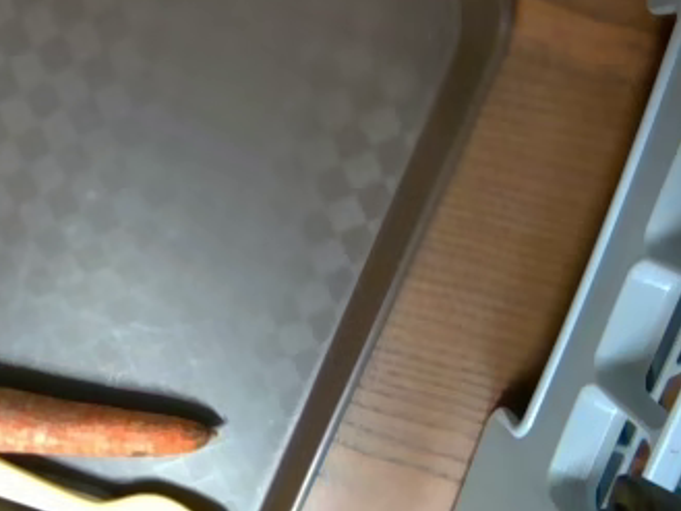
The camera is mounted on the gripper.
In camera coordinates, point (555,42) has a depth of 0.25 meters.
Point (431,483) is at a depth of 0.28 meters.
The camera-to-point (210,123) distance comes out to 0.25 meters.
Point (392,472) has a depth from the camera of 0.28 meters.
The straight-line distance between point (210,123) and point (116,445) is 0.13 meters.
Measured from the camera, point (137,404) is 0.28 meters away.
